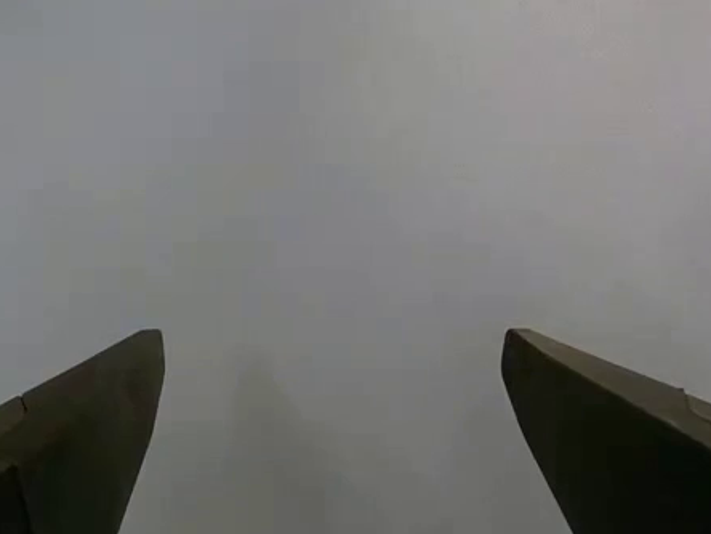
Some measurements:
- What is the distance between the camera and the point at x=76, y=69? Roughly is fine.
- 181 mm.
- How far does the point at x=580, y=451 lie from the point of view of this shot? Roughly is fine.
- 88 mm.
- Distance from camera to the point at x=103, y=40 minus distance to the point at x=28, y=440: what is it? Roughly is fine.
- 125 mm.
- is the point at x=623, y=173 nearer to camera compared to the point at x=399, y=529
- No.
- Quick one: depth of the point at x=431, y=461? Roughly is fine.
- 130 mm.
